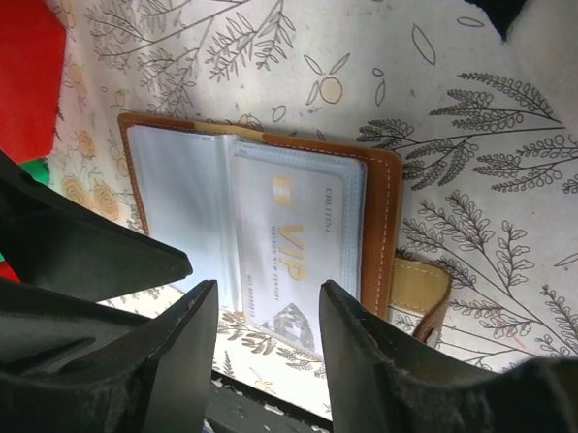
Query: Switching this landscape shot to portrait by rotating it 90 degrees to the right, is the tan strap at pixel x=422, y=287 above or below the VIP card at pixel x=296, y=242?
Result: below
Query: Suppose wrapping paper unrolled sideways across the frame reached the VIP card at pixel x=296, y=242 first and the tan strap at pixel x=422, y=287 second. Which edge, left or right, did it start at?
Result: left
